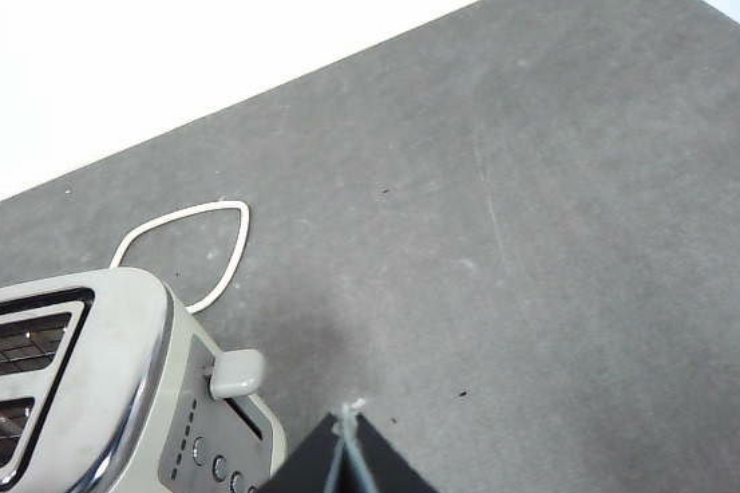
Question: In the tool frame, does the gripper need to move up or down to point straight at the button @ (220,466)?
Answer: down

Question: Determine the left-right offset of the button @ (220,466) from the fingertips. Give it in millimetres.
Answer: 71 millimetres left

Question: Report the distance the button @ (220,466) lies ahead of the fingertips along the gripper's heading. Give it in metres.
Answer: 0.153 metres

